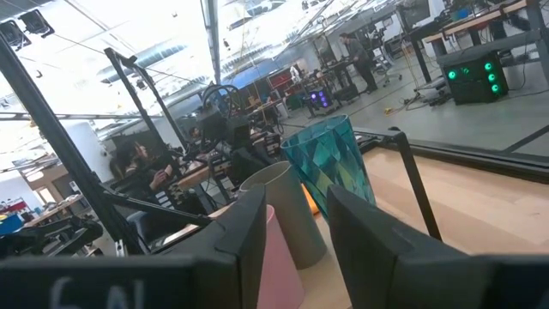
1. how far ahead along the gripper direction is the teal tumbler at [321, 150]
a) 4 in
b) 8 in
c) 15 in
b) 8 in
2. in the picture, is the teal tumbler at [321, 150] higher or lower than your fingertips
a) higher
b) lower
a) higher
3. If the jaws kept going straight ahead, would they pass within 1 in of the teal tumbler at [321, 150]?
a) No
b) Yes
a) No
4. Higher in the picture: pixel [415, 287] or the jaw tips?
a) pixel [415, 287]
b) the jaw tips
b) the jaw tips
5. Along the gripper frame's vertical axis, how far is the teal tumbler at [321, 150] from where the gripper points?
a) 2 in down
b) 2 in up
a) 2 in down
